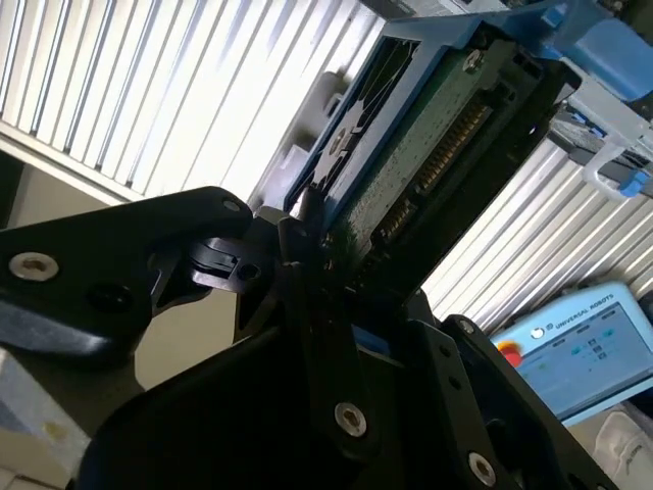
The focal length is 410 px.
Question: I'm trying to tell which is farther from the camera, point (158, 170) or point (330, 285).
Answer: point (158, 170)

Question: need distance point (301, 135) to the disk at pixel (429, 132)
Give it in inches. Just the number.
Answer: 15.1

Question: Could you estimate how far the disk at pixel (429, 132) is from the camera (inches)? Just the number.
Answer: 4.2

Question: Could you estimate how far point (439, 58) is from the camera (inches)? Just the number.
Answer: 4.6

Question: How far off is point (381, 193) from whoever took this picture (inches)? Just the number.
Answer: 4.6

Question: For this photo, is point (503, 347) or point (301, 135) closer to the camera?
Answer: point (301, 135)

